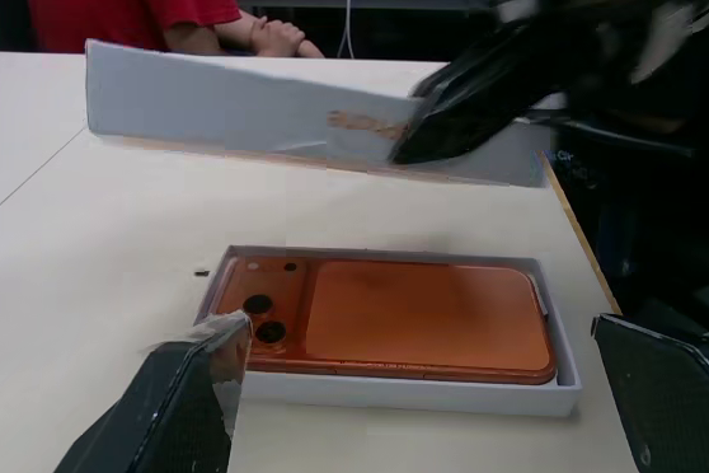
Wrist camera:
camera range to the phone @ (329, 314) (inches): 9.5
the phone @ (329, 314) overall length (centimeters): 16.3
